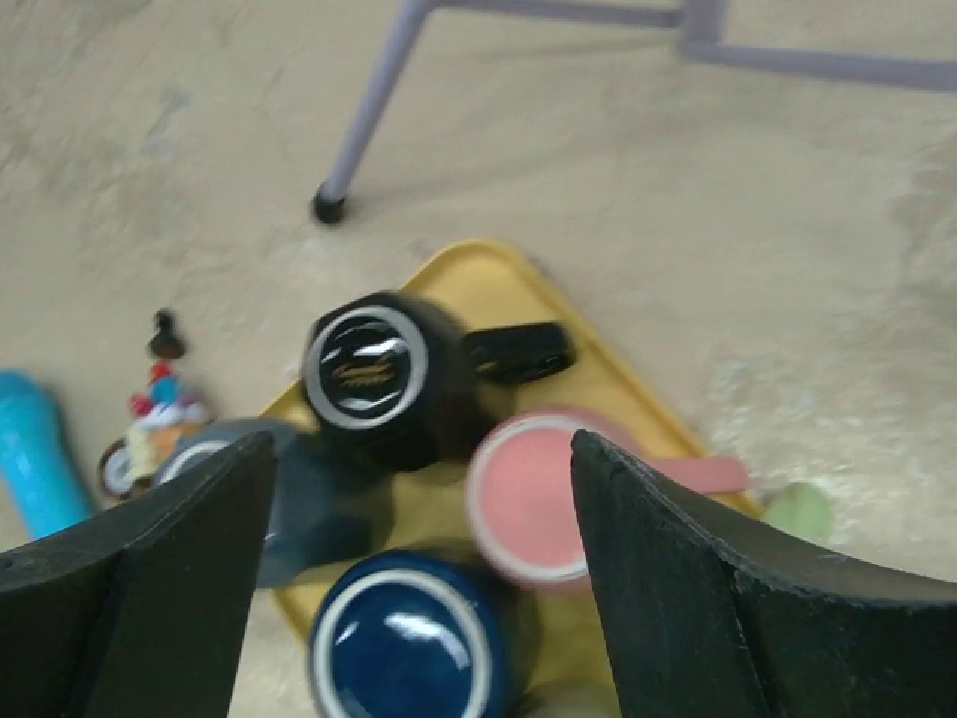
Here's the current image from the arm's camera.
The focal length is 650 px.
> how far r the fingers from the yellow tray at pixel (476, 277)
Measure in metres. Leave out the unit.
0.229
> The gripper tips — how far from the black mug at pixel (410, 380)? Measure in metres. Leave out the unit.
0.096
